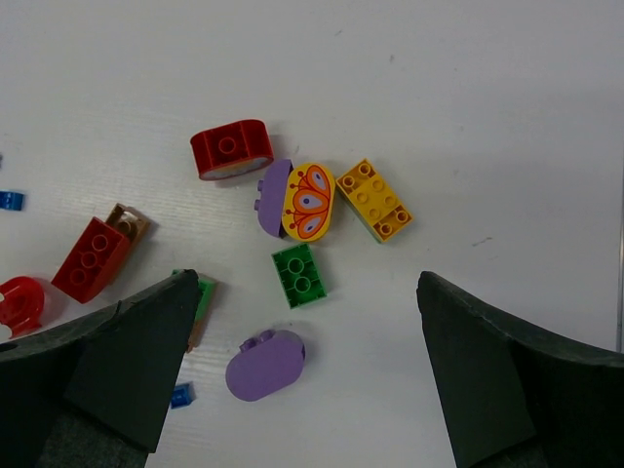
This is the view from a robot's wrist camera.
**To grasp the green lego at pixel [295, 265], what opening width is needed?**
1.2 inches

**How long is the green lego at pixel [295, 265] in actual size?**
1.9 inches

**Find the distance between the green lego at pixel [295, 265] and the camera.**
12.5 inches

